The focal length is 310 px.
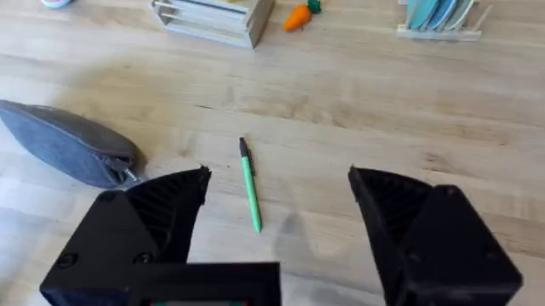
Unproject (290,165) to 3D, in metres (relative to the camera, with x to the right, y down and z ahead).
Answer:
(0.022, 0.026, 0.475)

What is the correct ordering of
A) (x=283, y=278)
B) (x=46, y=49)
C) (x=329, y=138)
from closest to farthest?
(x=283, y=278) → (x=329, y=138) → (x=46, y=49)

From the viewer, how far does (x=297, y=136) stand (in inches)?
19.19

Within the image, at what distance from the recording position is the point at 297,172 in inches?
18.51

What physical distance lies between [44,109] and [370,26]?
1.774 ft

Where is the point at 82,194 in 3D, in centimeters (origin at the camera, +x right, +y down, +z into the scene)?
(-31.4, 7.4, 50.4)

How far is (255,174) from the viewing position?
0.475 m

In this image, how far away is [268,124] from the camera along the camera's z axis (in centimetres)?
49.9

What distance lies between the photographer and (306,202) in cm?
45.6

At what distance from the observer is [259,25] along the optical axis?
53.5 centimetres

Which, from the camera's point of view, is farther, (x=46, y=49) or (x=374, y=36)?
(x=46, y=49)

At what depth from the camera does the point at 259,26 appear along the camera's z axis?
1.759 ft

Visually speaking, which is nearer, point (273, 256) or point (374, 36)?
point (273, 256)

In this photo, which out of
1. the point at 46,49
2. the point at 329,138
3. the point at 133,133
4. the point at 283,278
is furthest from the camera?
the point at 46,49

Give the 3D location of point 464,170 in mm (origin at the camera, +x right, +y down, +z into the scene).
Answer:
(267, 31, 442)

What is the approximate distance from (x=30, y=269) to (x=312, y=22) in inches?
23.88

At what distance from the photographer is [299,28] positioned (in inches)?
21.55

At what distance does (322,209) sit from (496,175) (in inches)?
9.70

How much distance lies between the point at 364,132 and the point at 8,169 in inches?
23.67

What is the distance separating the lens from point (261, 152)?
0.487m

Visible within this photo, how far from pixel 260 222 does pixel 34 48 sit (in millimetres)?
564

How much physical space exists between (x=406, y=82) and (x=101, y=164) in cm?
47.3

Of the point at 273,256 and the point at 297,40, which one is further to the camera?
the point at 297,40
